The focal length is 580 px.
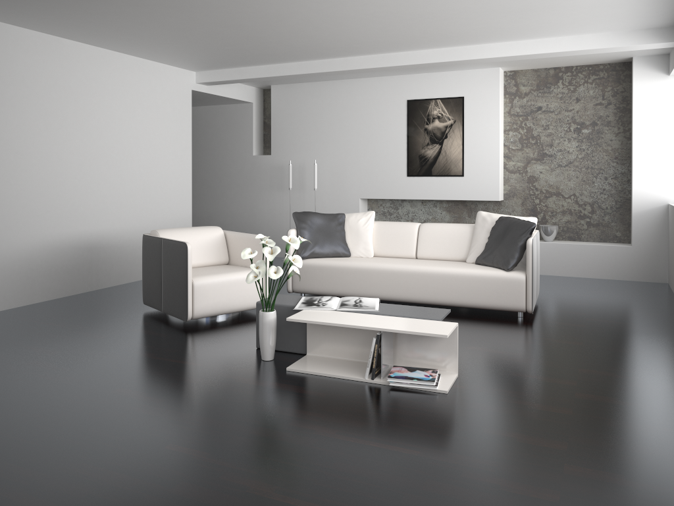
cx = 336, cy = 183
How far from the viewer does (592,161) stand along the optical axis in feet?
22.7

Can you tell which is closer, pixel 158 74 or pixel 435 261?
pixel 435 261

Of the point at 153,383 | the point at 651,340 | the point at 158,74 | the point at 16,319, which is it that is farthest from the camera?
the point at 158,74

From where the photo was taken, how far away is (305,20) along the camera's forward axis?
495 cm

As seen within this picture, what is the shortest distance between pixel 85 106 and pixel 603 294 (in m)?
5.50

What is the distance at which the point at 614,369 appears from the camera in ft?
11.5

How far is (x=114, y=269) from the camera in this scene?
244 inches

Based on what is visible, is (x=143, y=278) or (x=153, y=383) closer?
(x=153, y=383)

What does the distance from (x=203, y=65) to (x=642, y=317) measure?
17.4 ft

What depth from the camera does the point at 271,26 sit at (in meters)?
5.17

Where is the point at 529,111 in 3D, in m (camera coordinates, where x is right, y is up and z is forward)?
(2.39, 0.90, 7.20)

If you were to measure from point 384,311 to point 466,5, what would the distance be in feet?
8.12

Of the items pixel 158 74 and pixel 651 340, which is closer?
pixel 651 340

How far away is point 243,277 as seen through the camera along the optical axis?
4.73m

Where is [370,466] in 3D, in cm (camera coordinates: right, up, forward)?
(14, -113, 232)

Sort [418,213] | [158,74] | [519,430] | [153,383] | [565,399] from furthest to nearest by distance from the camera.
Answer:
[418,213], [158,74], [153,383], [565,399], [519,430]

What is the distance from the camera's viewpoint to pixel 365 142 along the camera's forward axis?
308 inches

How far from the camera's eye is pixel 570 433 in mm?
2615

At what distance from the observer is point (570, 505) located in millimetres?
2047

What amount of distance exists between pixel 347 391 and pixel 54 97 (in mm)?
4105

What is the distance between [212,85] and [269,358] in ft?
16.0

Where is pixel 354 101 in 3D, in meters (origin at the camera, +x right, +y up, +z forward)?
(0.24, 1.11, 7.90)

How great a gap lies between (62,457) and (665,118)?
6420 millimetres
